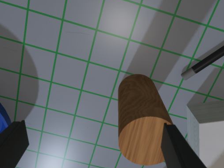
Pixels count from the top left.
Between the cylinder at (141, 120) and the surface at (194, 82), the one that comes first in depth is the cylinder at (141, 120).
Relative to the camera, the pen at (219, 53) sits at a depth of 19 cm.
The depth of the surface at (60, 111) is 23 cm.
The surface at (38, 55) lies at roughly 20 cm from the camera.
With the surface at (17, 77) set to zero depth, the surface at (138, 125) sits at -8 cm.
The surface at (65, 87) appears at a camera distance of 21 cm.
